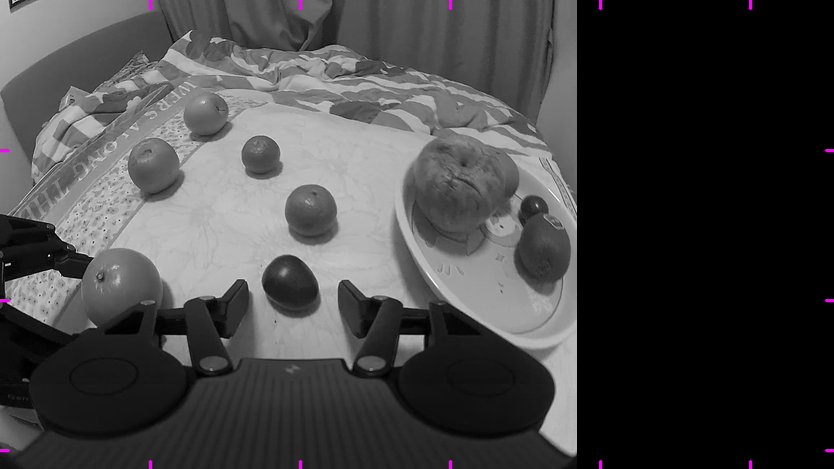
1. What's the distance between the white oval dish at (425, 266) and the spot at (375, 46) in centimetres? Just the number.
141.4
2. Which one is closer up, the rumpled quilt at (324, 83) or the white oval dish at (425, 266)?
white oval dish
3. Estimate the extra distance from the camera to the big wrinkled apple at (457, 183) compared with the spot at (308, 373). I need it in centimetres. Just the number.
9.1
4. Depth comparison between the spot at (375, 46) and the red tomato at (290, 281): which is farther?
spot at (375, 46)
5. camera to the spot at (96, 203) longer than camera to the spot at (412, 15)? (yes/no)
no
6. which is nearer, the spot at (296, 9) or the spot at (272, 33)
spot at (296, 9)
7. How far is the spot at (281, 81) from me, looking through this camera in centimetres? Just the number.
87.1
